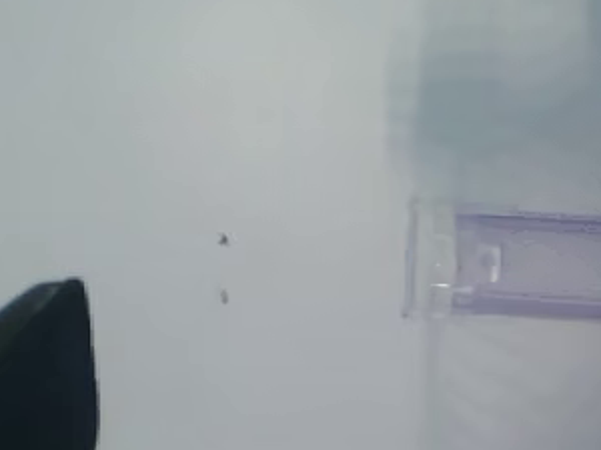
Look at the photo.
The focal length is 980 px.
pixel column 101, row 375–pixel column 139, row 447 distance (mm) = 28
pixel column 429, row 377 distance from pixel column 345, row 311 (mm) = 36
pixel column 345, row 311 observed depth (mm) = 338
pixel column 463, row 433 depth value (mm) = 341
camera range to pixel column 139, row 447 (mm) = 361
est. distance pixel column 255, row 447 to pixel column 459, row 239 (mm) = 102
